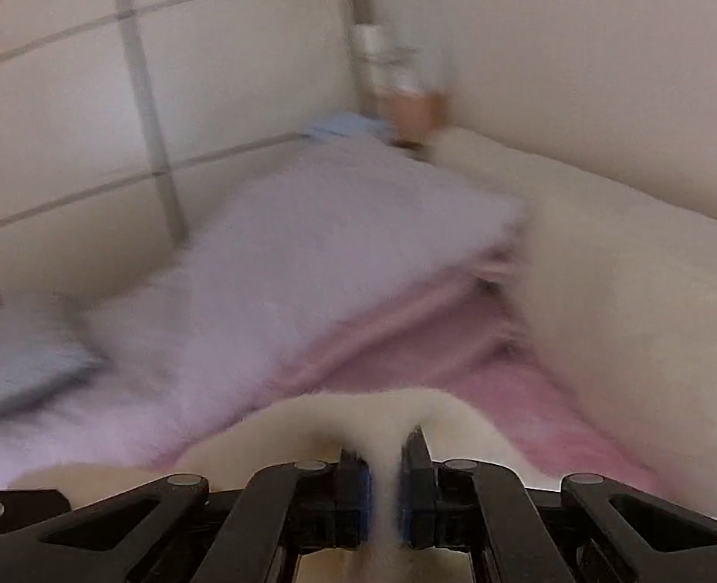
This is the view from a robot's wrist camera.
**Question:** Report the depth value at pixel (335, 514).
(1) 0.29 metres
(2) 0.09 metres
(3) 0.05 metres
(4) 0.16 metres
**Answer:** 2

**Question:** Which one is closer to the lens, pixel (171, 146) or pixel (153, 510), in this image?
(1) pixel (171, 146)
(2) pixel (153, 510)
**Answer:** 2

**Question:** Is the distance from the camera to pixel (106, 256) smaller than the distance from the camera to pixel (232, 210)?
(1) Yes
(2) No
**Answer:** 2

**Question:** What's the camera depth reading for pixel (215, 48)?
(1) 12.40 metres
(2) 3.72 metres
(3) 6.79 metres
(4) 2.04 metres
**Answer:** 4

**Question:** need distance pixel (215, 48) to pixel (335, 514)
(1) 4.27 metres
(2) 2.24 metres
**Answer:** 2

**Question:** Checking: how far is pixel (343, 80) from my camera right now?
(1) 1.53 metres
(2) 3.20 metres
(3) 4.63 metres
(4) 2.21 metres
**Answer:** 4

